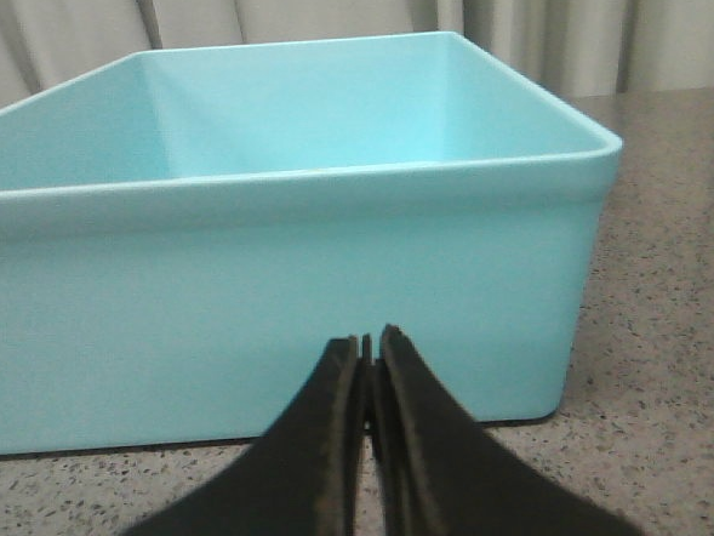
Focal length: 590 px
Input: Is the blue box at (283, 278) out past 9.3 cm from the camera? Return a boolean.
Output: true
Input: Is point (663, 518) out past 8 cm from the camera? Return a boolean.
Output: true
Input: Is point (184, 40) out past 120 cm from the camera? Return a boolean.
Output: false
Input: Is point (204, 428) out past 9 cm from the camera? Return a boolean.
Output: true
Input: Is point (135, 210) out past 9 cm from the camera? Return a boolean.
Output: true
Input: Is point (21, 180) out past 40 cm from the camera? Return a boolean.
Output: false
